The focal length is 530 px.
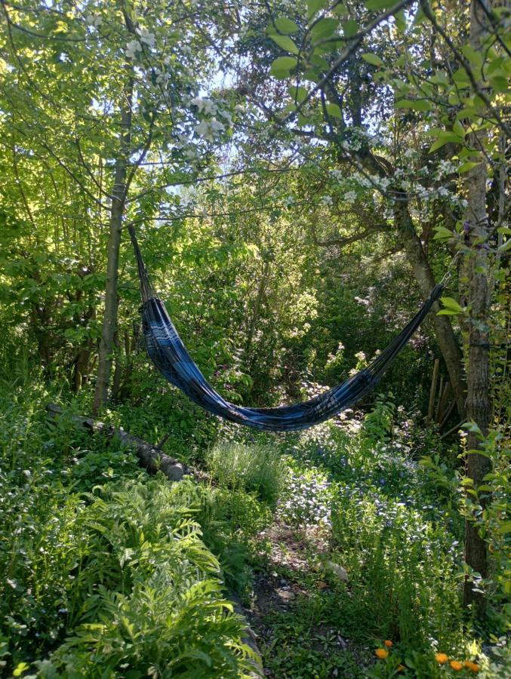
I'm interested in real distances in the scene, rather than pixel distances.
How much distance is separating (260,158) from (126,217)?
95 centimetres

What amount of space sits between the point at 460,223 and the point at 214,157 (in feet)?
5.28

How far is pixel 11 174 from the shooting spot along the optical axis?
3449 mm

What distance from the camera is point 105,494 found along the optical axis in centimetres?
201

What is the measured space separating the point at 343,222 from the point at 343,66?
1.73 m

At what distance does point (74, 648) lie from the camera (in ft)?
4.30

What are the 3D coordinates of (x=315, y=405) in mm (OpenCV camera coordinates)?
(353, 387, 3096)

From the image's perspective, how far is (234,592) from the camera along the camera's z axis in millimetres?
1892

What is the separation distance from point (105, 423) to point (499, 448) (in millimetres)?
2006

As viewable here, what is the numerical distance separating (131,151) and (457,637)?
2498 mm

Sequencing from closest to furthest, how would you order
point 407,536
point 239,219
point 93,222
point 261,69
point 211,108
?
point 211,108
point 407,536
point 93,222
point 261,69
point 239,219

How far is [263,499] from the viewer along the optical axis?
107 inches

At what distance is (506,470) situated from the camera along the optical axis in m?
1.57

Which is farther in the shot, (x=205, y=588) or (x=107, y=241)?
(x=107, y=241)

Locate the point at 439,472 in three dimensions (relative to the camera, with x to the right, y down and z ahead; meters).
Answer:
(0.58, 0.42, 1.65)

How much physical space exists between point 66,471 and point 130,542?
48 centimetres

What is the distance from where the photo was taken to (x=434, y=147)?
965 mm

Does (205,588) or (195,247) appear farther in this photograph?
(195,247)

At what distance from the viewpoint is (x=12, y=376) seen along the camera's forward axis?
329 cm

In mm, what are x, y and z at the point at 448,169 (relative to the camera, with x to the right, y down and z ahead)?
(867, -764, 2373)

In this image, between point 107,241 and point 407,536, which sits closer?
point 407,536

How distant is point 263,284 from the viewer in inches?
204

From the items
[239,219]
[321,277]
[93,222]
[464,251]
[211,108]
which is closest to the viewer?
[464,251]
